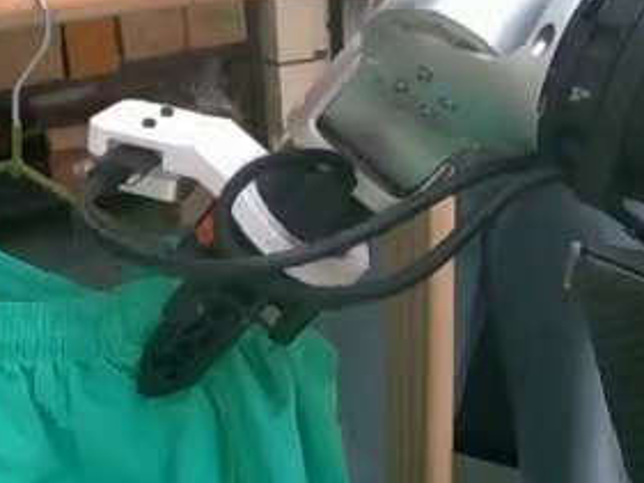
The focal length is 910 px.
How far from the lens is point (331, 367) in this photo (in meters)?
0.345

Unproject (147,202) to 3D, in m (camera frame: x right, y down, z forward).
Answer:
(-0.063, -0.014, 0.322)

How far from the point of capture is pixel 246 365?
0.335m

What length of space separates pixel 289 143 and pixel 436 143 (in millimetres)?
54

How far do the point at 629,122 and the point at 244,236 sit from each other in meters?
0.124

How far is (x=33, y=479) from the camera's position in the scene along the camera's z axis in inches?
12.81

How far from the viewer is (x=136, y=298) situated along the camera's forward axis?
336 millimetres

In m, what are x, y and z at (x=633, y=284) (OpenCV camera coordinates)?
(0.031, 0.004, 0.098)

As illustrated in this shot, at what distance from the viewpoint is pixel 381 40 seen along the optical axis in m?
0.293

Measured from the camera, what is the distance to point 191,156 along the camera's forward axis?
1.026 feet

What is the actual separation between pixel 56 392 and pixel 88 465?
0.098 feet

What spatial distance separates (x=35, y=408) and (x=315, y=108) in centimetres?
15.1

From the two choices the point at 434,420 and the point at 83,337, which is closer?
the point at 83,337

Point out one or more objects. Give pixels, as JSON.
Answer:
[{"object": "wire hanger", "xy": [17, 165]}]

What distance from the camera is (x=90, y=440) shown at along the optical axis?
0.332m

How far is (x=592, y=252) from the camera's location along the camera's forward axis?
0.109 meters
